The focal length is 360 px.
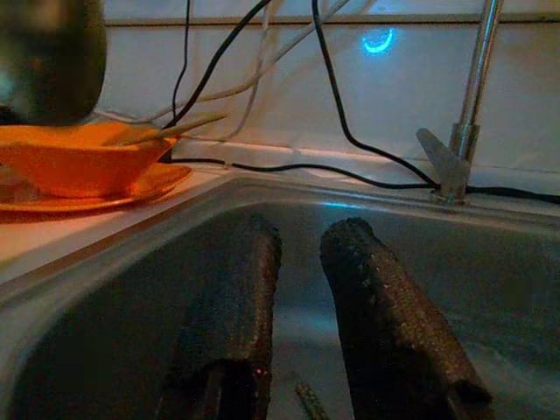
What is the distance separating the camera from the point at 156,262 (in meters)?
0.266

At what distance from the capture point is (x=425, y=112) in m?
0.408

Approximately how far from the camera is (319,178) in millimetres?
455

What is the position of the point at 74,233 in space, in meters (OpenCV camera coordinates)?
(-0.157, 0.021, 0.269)

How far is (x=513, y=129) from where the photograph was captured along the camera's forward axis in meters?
0.390

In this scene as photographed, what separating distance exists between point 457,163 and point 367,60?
0.161 m

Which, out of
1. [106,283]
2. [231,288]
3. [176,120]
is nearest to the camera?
[231,288]

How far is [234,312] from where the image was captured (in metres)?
0.062

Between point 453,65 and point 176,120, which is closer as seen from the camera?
point 453,65

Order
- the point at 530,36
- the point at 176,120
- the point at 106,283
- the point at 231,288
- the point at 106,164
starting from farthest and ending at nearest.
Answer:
1. the point at 176,120
2. the point at 530,36
3. the point at 106,164
4. the point at 106,283
5. the point at 231,288

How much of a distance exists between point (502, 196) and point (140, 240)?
0.387 metres

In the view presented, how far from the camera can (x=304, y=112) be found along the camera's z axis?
45.7cm

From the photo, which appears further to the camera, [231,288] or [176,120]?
[176,120]

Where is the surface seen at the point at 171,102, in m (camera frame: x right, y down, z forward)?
(-0.156, -0.151, 0.512)

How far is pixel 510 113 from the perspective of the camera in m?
0.386

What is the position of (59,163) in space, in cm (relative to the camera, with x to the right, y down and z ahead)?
(-18.2, -3.6, 29.1)

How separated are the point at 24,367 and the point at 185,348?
0.142 m

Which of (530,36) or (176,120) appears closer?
(530,36)

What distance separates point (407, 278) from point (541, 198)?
41.6cm

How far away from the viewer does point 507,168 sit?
40.4 cm

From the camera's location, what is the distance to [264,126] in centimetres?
48.2

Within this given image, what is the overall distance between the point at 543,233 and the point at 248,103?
0.363m

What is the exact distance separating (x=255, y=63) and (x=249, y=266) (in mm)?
434
